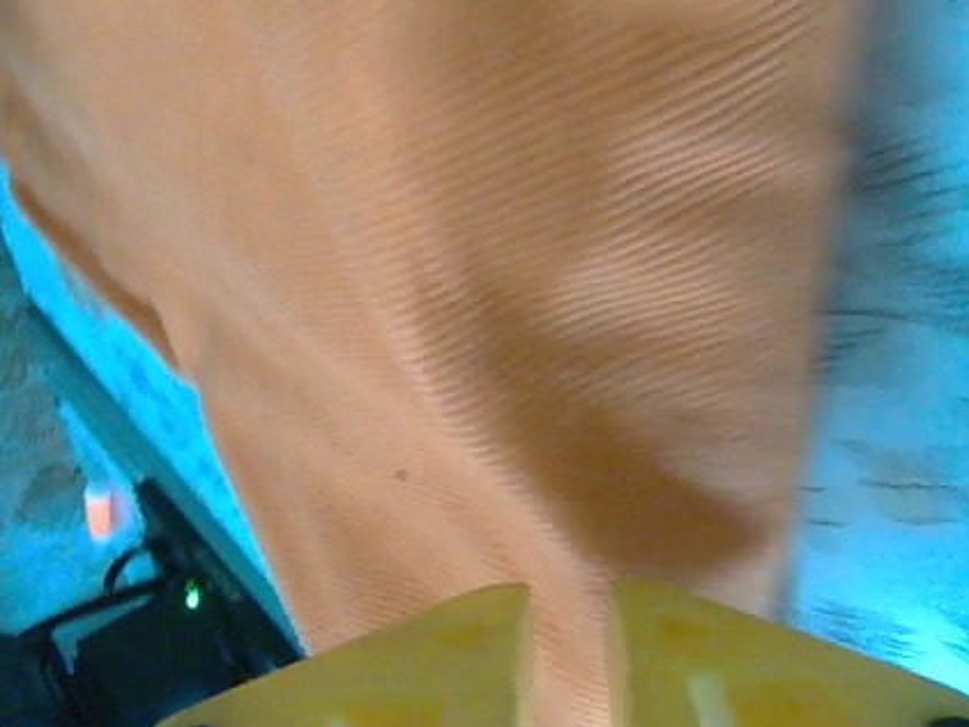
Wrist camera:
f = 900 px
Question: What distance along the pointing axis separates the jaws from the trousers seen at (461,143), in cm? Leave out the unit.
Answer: 4

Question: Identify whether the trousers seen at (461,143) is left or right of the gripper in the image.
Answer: left

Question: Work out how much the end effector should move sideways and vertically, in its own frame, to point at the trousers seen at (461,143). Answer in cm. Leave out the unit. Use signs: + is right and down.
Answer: -1, -4

